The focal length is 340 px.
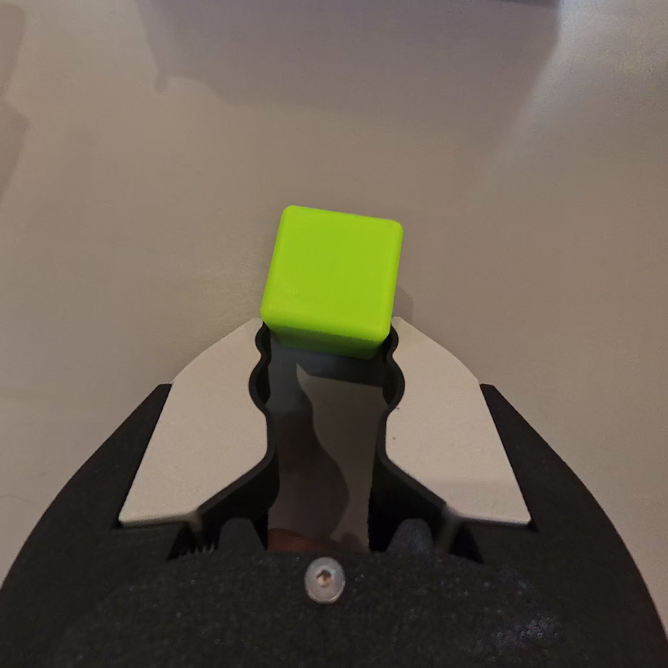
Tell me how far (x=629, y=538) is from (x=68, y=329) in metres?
0.244

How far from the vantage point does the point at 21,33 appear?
187 mm

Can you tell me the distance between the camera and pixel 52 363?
0.144m

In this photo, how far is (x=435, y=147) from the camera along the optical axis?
168mm

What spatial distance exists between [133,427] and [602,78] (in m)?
0.257

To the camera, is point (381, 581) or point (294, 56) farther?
point (294, 56)

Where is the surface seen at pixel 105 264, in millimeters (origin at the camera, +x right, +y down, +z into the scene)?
(-105, -32, 155)

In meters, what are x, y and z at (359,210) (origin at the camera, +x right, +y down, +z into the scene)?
(0.012, -0.058, 0.161)

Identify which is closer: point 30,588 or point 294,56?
point 30,588

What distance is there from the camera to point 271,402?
0.139 m

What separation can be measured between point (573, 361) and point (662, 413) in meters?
0.039

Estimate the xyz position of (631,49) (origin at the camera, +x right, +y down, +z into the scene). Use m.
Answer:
(0.153, -0.146, 0.181)

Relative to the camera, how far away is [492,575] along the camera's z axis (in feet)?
0.159

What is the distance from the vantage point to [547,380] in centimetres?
14.1

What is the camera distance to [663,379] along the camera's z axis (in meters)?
0.140

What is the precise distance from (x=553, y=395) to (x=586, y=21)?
0.658 ft

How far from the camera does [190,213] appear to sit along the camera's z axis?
0.527ft

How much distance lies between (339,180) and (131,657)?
17.1 cm

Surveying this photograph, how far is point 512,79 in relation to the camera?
0.177m

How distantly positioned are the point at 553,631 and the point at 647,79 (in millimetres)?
250
